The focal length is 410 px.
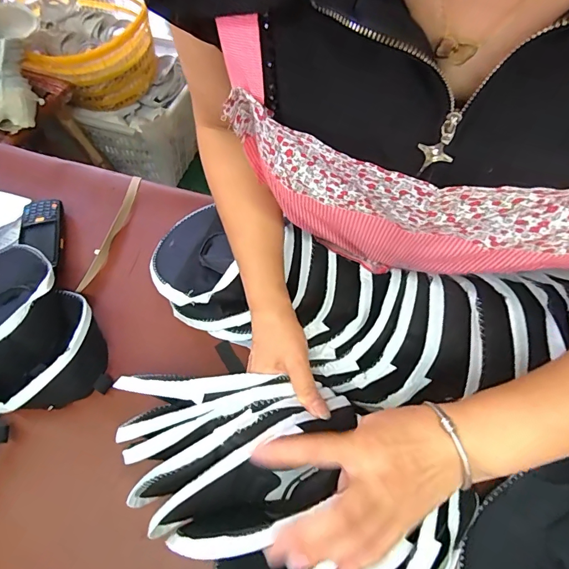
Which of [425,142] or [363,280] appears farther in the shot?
[363,280]

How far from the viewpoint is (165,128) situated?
1307 mm

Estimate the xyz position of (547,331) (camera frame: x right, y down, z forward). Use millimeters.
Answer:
(261, 45, 452)

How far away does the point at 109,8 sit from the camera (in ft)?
4.15

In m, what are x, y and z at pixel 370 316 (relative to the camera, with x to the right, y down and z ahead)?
(0.096, 0.035, 0.494)

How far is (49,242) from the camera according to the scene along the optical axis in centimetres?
60.9

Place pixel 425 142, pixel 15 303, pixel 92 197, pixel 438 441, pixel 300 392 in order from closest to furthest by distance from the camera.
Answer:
pixel 425 142 → pixel 438 441 → pixel 300 392 → pixel 15 303 → pixel 92 197

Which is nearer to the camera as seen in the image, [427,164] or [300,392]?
[427,164]

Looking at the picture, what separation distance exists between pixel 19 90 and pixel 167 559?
3.556 feet

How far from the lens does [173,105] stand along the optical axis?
127.3 centimetres

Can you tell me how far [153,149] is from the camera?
1329mm

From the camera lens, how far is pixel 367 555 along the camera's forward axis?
0.32 meters

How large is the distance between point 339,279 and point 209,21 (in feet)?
1.12

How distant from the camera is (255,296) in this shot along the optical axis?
46.3cm

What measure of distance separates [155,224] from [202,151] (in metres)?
0.27

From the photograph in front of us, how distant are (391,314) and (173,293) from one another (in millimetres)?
285

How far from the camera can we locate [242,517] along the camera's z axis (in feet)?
1.31

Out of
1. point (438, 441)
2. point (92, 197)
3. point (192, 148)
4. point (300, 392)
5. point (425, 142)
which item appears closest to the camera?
point (425, 142)

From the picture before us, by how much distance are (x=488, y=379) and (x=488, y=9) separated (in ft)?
1.17

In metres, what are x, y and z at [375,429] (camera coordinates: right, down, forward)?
(0.070, 0.115, 0.348)

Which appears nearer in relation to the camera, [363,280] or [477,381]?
[477,381]

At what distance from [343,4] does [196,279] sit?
42.2 centimetres

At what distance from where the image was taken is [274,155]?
287 mm
